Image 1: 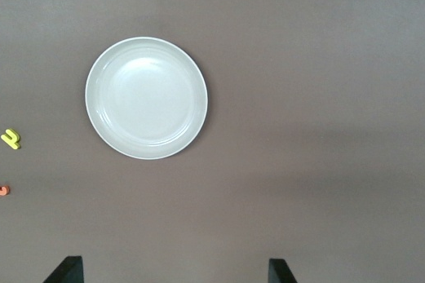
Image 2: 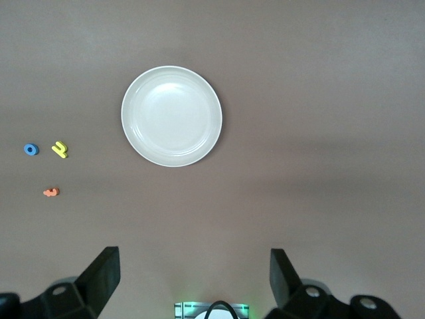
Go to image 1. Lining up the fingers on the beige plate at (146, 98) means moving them 0.075 m to the left and 0.104 m up.
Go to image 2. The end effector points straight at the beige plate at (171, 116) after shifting 0.071 m to the left and 0.108 m up.
